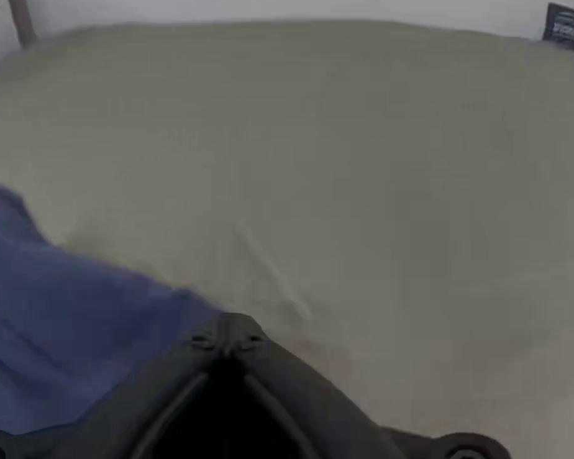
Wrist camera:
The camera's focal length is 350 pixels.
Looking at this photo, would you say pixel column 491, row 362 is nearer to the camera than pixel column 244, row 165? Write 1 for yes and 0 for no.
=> 1
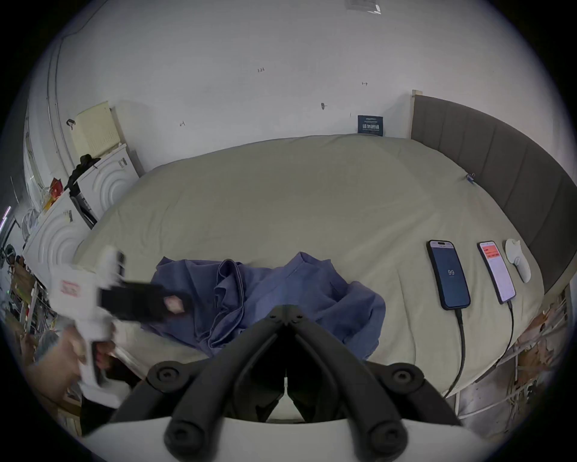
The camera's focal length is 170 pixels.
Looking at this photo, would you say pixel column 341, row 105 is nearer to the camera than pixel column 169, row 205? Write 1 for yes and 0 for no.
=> 0
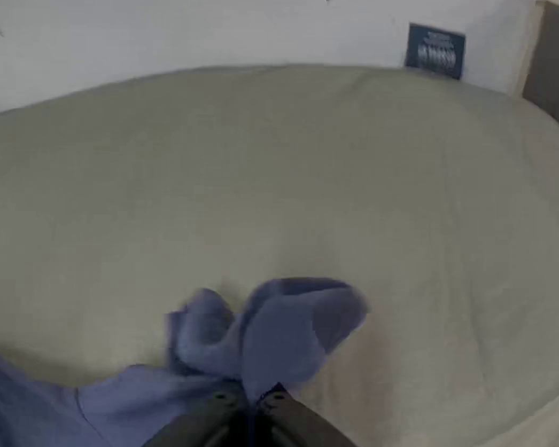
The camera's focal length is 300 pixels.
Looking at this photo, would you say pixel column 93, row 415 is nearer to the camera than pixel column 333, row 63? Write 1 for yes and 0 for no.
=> 1
